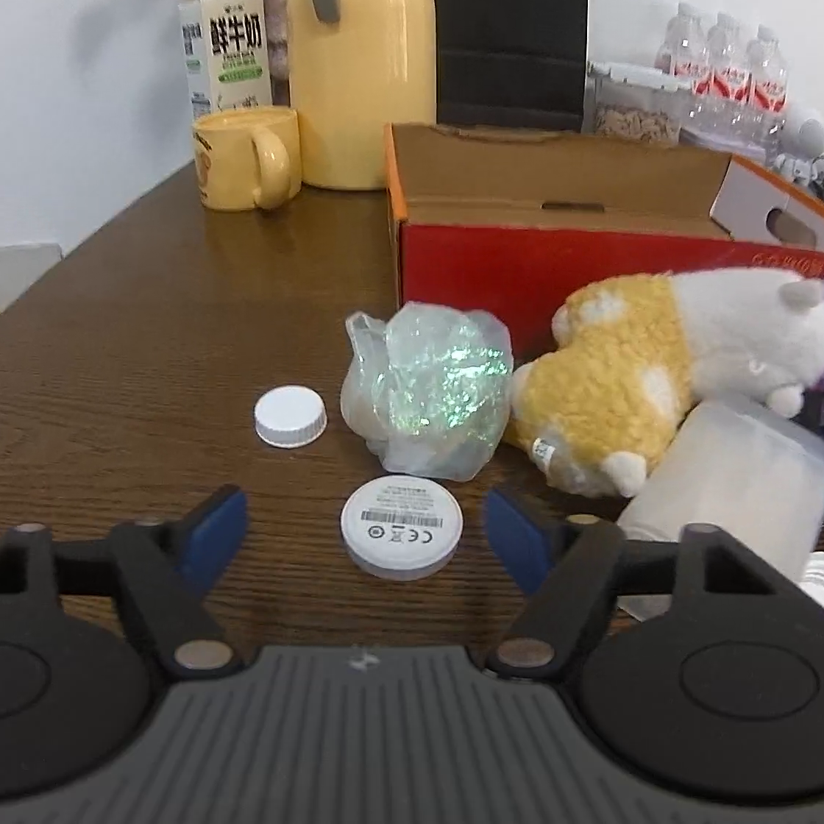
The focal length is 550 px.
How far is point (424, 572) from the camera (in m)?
0.17
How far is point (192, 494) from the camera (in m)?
0.20
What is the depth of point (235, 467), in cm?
21.1
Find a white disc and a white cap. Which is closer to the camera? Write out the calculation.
White disc: pixel (402, 530), depth ~ 17.3 cm
White cap: pixel (291, 416), depth ~ 22.1 cm
Depths: 17.3 < 22.1
Closer: white disc
